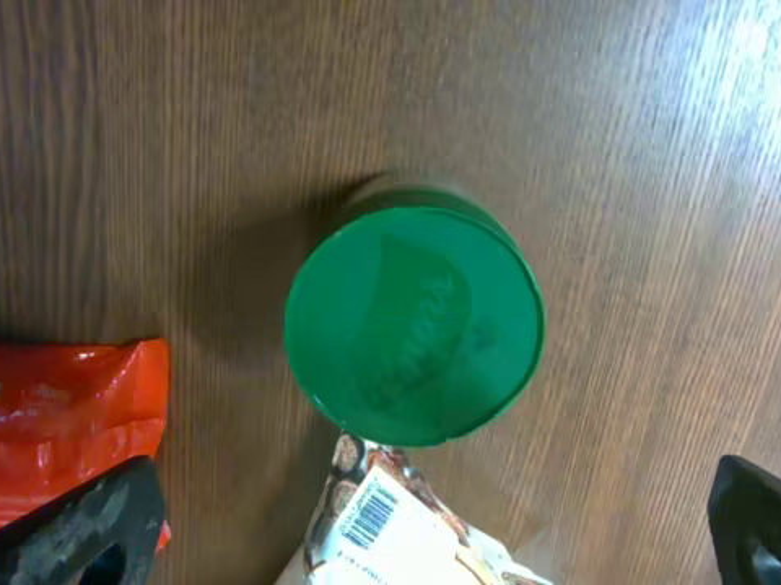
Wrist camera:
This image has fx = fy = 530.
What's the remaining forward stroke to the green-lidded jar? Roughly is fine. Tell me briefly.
About 5 cm, forward only.
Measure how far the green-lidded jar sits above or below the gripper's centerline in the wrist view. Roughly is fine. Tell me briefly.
1 cm up relative to the gripper axis.
